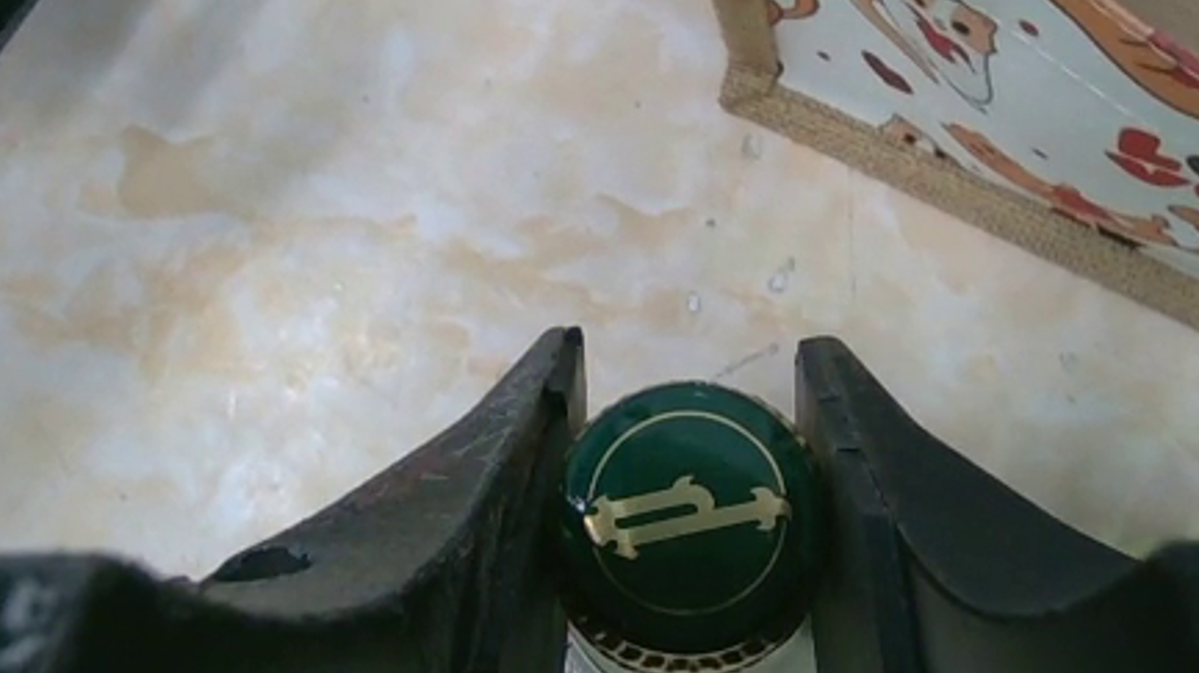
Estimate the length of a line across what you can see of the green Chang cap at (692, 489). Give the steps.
True size ≈ 2.8 cm
Endpoints: (692, 383), (692, 654)
Size in pixels = 654 - 383 = 271 px
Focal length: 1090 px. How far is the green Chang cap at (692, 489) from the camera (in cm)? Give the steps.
Depth = focal length * true size / size in pixels = 1090 * 2.8 / 271 = 11.3 cm
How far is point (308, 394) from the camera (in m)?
0.301
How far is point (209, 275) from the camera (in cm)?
31.3
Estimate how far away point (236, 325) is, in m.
0.309
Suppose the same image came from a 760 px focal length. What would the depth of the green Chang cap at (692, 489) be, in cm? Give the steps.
Depth = focal length * true size / size in pixels = 760 * 2.8 / 271 = 7.9 cm
